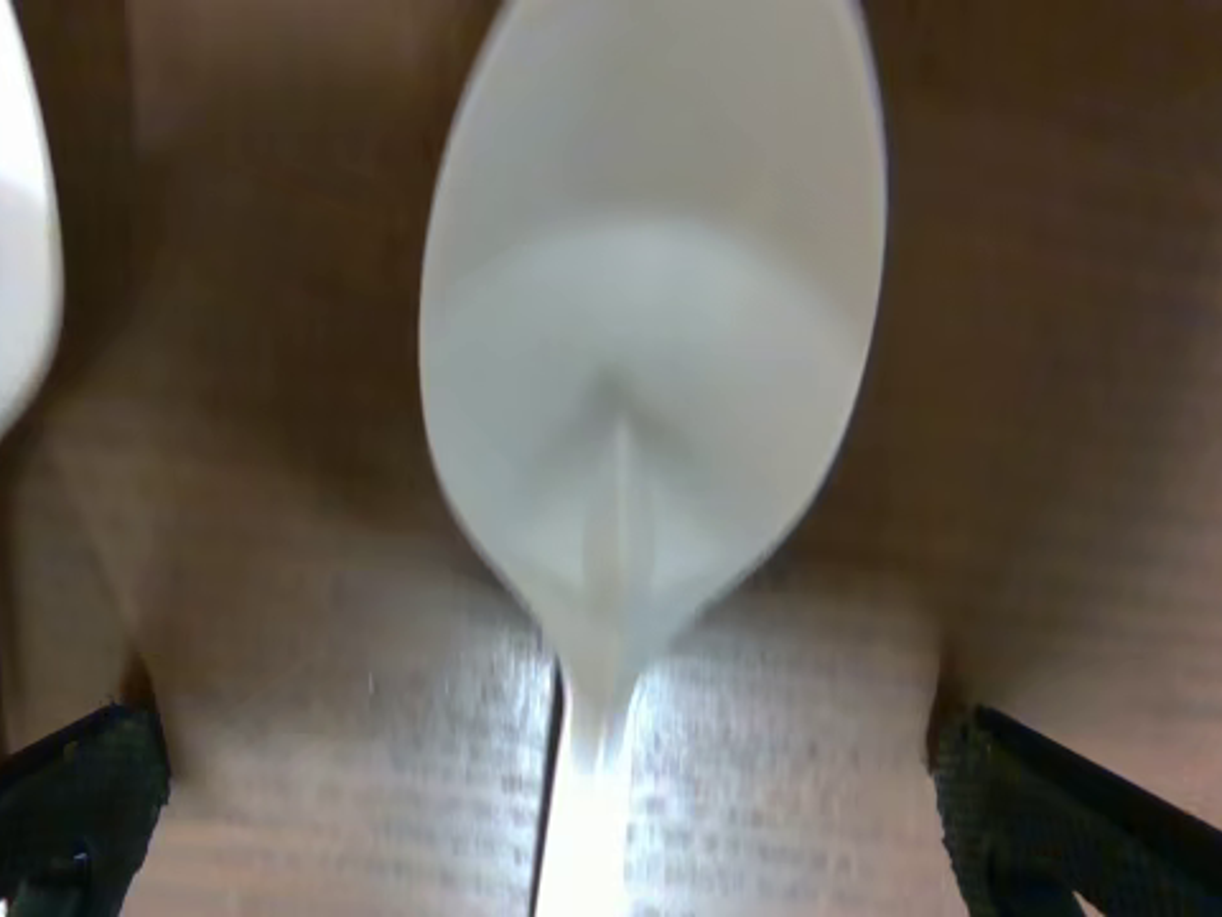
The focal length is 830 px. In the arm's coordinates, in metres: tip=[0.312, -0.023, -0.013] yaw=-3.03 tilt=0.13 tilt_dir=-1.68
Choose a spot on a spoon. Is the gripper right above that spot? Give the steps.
Spoon: pixel (653, 253)
Spot straight below the gripper: (530, 745)
Error right in the image ≈ 0.009 m
Error up in the image ≈ 0.056 m
Image right, in the arm's axes = (cos(yaw), sin(yaw)) = (cos(-3.03), sin(-3.03)) = (-0.994, -0.111)
Image up, in the arm's axes = (-sin(yaw), cos(yaw)) = (0.111, -0.994)
Move = error right * image right + error up * image up = 0.009 * (-0.994, -0.111) + 0.056 * (0.111, -0.994) = (-0.003, -0.057) m
Target = tip + move = (0.312, -0.023) + (-0.003, -0.057) = (0.309, -0.080) m
Distance to move = sqrt((-0.003)^2 + (-0.057)^2) = 0.057 m
Lined up (within 0.02 m)? 0.057 >= 0.02, so no
